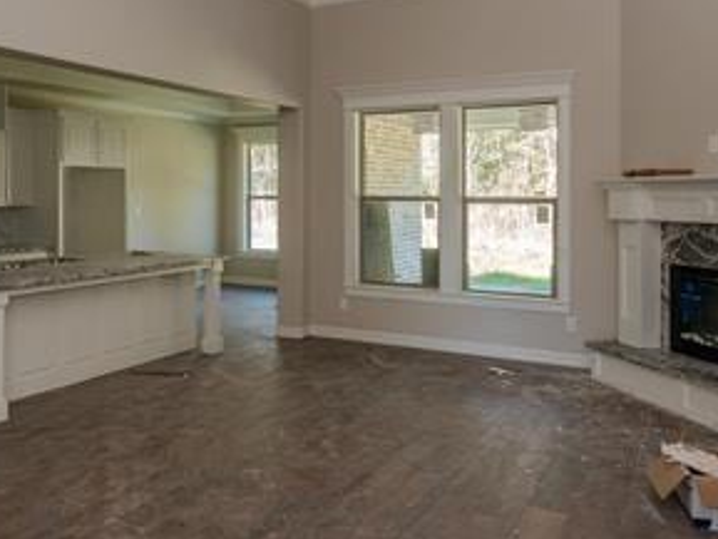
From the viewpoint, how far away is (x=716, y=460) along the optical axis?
11.4 ft

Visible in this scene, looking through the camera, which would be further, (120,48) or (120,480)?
(120,48)

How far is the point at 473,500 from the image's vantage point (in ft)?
11.1

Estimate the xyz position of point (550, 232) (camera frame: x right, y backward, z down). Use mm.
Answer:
(1548, -5936, -327)

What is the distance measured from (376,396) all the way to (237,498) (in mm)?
1793

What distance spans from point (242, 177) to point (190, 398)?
21.5 feet

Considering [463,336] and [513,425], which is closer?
[513,425]

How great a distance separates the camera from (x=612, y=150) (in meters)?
5.54

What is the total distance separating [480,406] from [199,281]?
116 inches

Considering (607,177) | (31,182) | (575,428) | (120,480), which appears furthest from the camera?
(31,182)

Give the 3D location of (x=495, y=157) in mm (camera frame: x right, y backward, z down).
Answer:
(1149, -6093, -969)

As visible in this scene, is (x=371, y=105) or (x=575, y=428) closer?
(x=575, y=428)

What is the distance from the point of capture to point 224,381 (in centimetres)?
528

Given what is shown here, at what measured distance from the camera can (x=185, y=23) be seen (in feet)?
16.5

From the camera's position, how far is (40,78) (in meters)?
6.47

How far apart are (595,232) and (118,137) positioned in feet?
18.3

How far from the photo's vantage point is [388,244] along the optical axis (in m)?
6.63

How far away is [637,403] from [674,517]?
5.67 feet

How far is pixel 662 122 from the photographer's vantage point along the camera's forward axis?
508cm

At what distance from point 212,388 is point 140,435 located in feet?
3.34

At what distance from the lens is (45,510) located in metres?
3.14

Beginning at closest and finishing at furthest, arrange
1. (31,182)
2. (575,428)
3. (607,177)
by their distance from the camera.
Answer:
1. (575,428)
2. (607,177)
3. (31,182)

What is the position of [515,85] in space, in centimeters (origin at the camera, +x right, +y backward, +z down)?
(127, -581, -152)
